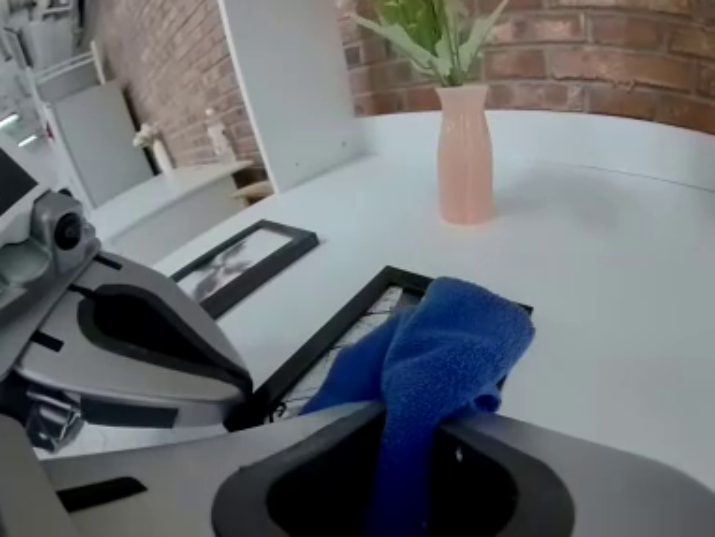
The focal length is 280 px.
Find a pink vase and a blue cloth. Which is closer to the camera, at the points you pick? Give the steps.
Pink vase: at (465, 146), depth ≈ 24.1 cm
Blue cloth: at (435, 362), depth ≈ 9.7 cm
Depths: 9.7 < 24.1
Closer to the camera: blue cloth
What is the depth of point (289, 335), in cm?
19.1
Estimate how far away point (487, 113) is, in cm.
42.8
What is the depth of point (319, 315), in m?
0.204
